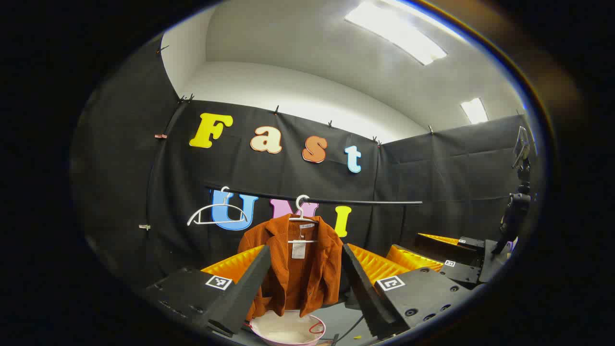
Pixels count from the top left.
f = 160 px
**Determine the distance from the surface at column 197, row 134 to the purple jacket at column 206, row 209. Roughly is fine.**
I can't find the purple jacket in this picture.

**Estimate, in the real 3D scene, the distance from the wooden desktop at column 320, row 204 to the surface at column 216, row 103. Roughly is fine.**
The camera can't see the wooden desktop from here.

**Is a rust-orange jacket visible? (Y/N)**
Y

**Can you tell how far the surface at column 198, row 227 is from the camera? Roughly is fine.**
The surface at column 198, row 227 sits 79 centimetres from the camera.

**Are the camera and the surface at column 396, row 208 less than 200 centimetres apart? (Y/N)**
Y

